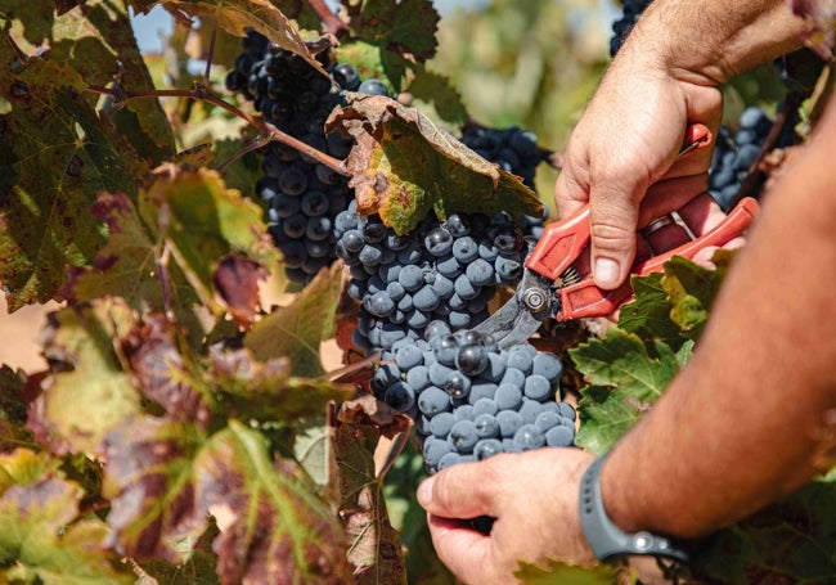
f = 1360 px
Prompt: What distance separates the green grape leaf at pixel [419, 167] from the camera (cm)? Just the number.
Response: 84.4

Prompt: Farther one, the pruning shears at pixel [578, 291] or the wristwatch at pixel [611, 532]?
Response: pruning shears

Prompt: Which object is physically larger, the green grape leaf at pixel [419, 167] or the pruning shears at pixel [578, 291]?
Response: pruning shears

Prompt: Determine the physical width of the pruning shears at pixel [578, 291]. Use cm. Just the number.
Response: 6.6

